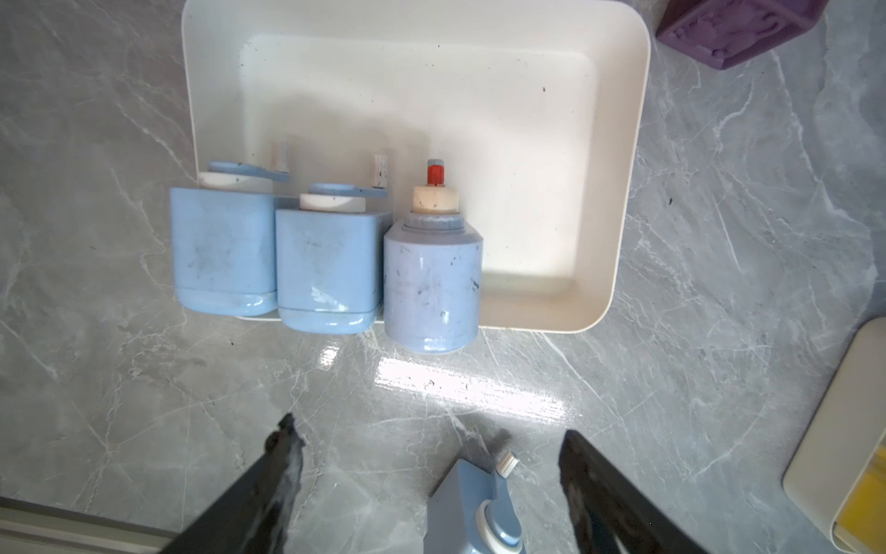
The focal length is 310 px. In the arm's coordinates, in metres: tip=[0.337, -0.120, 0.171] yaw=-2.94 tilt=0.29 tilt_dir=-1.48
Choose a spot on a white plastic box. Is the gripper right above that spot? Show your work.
White plastic box: pixel (503, 87)
Where the gripper would land: (430, 352)
Gap right in the picture ≈ 0.054 m
Gap up in the picture ≈ 0.147 m
Picture right, in the arm's axes = (cos(yaw), sin(yaw)) = (cos(-2.94), sin(-2.94)) = (-0.980, -0.200)
Picture up, in the arm's axes = (-sin(yaw), cos(yaw)) = (0.200, -0.980)
Move = gap right * picture right + gap up * picture up = 0.054 * (-0.980, -0.200) + 0.147 * (0.200, -0.980) = (-0.024, -0.155) m
New position = tip + move = (0.337, -0.120) + (-0.024, -0.155) = (0.313, -0.275) m
Distance to move = sqrt((-0.024)^2 + (-0.155)^2) = 0.157 m
Lined up (within 0.02 m)? 0.157 >= 0.02, so no
